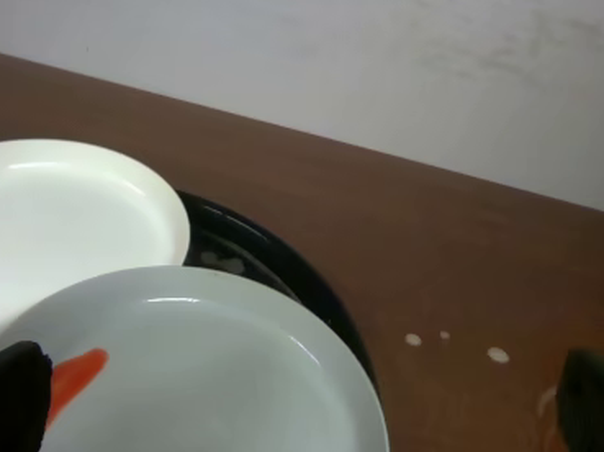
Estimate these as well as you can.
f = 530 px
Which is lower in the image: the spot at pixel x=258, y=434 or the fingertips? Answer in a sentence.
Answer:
The spot at pixel x=258, y=434 is lower in the image.
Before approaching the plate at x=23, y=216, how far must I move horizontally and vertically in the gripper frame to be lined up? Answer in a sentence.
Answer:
It's 8 inches to the left and 4 inches down in the gripper's frame.
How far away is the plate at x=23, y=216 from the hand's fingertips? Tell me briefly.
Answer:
Distance from the fingertips to the plate at x=23, y=216: 13 inches.
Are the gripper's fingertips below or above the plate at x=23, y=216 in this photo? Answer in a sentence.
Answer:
In the photo, the gripper's fingertips are below the plate at x=23, y=216.
